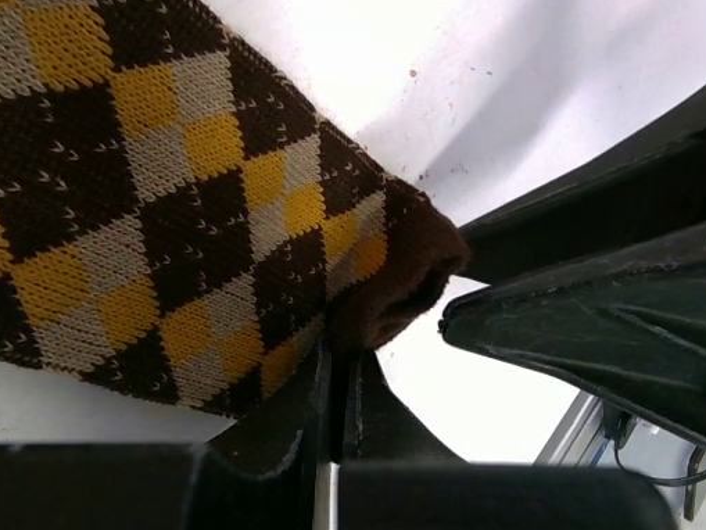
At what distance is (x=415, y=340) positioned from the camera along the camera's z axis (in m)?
0.194

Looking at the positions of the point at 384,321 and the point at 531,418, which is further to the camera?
the point at 531,418

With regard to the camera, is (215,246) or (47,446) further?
(215,246)

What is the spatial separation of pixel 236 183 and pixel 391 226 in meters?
0.050

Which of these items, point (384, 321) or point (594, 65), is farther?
point (594, 65)

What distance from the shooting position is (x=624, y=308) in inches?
4.43

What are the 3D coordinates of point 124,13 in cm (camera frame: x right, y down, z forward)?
(-4.1, -4.5, 10.0)

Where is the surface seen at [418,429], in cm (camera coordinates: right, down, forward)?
(1.1, 2.6, 8.6)

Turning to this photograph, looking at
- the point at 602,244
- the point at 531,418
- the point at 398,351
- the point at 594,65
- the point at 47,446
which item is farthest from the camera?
the point at 531,418

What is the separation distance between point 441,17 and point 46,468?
0.163 m

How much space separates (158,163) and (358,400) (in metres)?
0.061

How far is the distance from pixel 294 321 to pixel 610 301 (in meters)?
0.076

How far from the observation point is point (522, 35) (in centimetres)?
19.6

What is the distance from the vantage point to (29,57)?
0.092m

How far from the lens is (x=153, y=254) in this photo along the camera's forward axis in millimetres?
113

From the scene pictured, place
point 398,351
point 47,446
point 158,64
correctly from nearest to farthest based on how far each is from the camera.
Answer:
1. point 47,446
2. point 158,64
3. point 398,351

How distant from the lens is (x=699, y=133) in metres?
0.116

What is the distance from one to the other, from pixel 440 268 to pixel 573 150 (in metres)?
0.134

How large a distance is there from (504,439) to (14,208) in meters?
0.238

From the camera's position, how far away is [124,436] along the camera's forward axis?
0.124m

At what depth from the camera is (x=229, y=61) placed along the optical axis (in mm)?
115

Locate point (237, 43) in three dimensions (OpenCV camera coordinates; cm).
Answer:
(-2.4, -4.6, 11.6)

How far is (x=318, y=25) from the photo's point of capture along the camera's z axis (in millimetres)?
135
